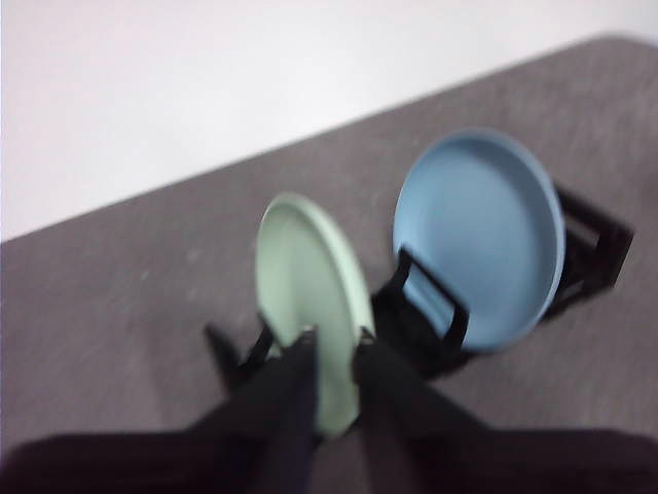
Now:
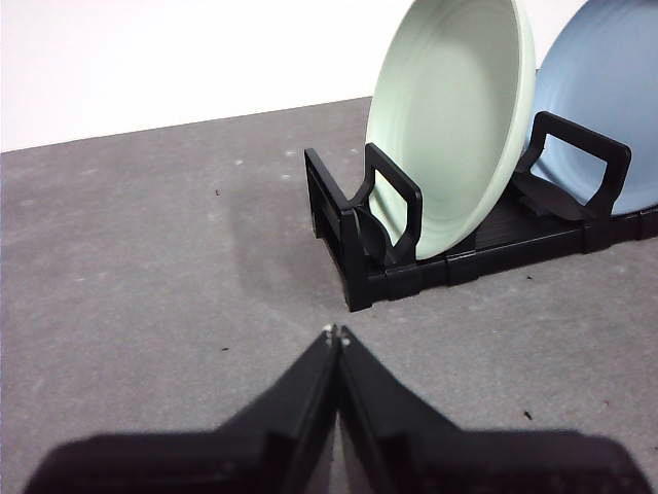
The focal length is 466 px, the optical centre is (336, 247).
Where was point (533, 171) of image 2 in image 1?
[404, 292]
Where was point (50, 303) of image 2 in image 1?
out of view
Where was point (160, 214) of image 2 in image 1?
[79, 367]
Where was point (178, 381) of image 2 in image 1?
out of view
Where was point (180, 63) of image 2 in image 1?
[63, 160]
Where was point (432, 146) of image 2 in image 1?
[312, 315]
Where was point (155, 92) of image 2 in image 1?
[43, 191]
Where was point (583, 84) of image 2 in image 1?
[436, 213]
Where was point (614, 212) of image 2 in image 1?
[461, 347]
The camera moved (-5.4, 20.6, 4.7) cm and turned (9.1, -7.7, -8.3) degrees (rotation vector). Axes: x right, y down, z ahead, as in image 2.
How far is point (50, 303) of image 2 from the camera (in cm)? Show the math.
Same point in image 1: out of view, so can't triangulate
Estimated depth ≈ 35.8 cm
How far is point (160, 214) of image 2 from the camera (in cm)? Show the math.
Same point in image 1: (79, 367)
Lens distortion: small
Without the rotation = (79, 367) rotated by (-9.1, 7.7, 8.3) degrees = (126, 405)
Shift in y = 405 - 214 = 191 px
Pixels from centre = 405 - 247 = 158 px
Depth = (focal length × move down - pixels from centre × move ahead) / shift = (466 × 20.6 - 158 × 4.7) / 191 = (9599.6 - 742.6) / 191 = 8857 / 191 = 46.4 cm
